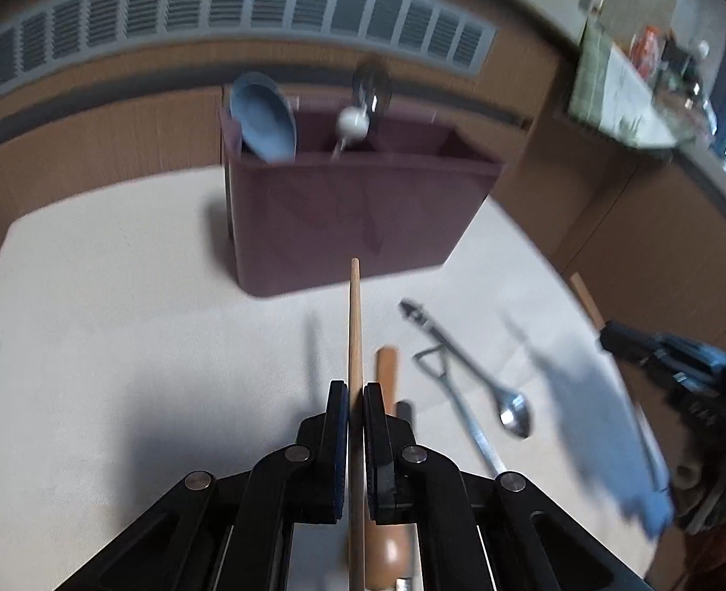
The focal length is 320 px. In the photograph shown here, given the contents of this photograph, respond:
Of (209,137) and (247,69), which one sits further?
(209,137)

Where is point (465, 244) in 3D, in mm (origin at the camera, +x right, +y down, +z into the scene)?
(104, -52, 312)

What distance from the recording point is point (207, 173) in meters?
0.285

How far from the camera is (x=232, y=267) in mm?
218

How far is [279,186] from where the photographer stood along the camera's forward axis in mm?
144

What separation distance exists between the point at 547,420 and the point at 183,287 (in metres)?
0.282

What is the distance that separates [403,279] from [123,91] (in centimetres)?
31.4

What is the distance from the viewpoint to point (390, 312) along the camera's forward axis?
228 mm

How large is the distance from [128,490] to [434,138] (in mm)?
323

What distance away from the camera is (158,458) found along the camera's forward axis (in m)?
0.125

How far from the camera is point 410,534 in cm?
13.1

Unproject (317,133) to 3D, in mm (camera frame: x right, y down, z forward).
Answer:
(-31, -113, 201)

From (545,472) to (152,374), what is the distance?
0.263 metres

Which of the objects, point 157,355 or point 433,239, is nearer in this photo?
point 157,355

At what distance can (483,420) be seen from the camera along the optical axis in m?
0.189

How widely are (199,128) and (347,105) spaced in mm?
160

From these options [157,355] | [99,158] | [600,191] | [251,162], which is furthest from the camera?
[600,191]

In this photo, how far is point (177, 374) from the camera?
15.8cm

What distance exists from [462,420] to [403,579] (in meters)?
0.105

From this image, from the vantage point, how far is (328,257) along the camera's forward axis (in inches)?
7.97

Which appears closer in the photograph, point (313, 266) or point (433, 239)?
point (313, 266)

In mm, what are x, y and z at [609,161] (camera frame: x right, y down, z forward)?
(612, -336, 568)

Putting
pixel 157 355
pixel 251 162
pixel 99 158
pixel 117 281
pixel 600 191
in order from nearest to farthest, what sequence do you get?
1. pixel 251 162
2. pixel 157 355
3. pixel 117 281
4. pixel 99 158
5. pixel 600 191
